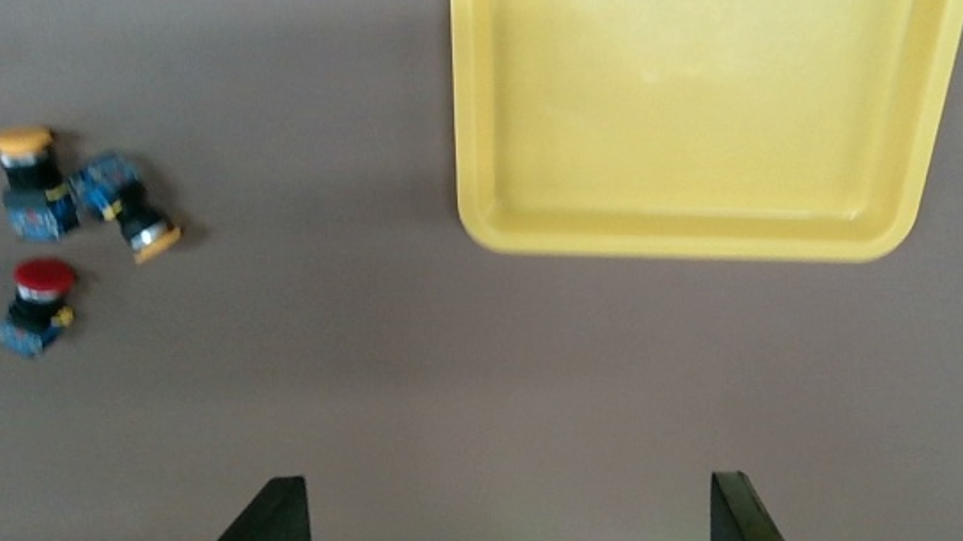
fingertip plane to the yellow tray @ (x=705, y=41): 32.7 cm.
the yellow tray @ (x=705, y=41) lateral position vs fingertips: Right: 11.8 cm.
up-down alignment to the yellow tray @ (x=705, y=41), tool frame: Up: 15.8 cm.
